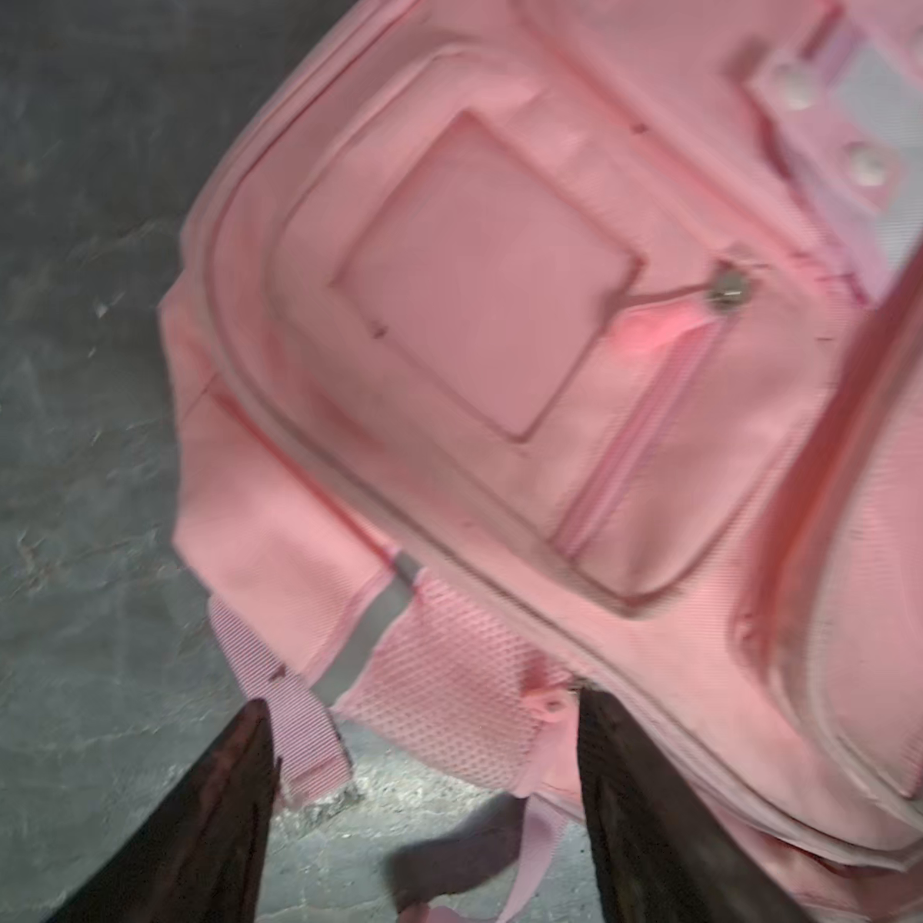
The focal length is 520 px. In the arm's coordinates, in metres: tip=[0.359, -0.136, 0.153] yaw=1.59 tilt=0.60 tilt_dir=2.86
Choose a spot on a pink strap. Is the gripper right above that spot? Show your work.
Pink strap: at (306, 741)
Going straight down, the gripper lands at: (384, 631)
Gap right in the image ≈ -0.027 m
Gap up in the image ≈ -0.055 m
Image right, in the arm's axes = (cos(yaw), sin(yaw)) = (cos(1.59), sin(1.59)) = (-0.019, 1.000)
Image up, in the arm's axes = (-sin(yaw), cos(yaw)) = (-1.000, -0.019)
Move = gap right × image right + gap up × image up = -0.027 × (-0.019, 1.000) + (-0.055) × (-1.000, -0.019) = (0.056, -0.026) m
New position = tip + move = (0.359, -0.136) + (0.056, -0.026) = (0.415, -0.162) m
Length of the move = √(0.056² + (-0.026)²) = 0.062 m
Lined up (within 0.02 m)? 0.062 ≥ 0.02, so no
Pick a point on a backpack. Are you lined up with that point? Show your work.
Backpack: at (655, 321)
Going straight down, the gripper lands at: (384, 631)
Gap right in the image ≈ 0.085 m
Gap up in the image ≈ 0.094 m
Image right, in the arm's axes = (cos(yaw), sin(yaw)) = (cos(1.59), sin(1.59)) = (-0.019, 1.000)
Image up, in the arm's axes = (-sin(yaw), cos(yaw)) = (-1.000, -0.019)
Move = gap right × image right + gap up × image up = 0.085 × (-0.019, 1.000) + 0.094 × (-1.000, -0.019) = (-0.096, 0.083) m
New position = tip + move = (0.359, -0.136) + (-0.096, 0.083) = (0.263, -0.053) m
Length of the move = √((-0.096)² + 0.083²) = 0.127 m
Lined up (within 0.02 m)? 0.127 ≥ 0.02, so no
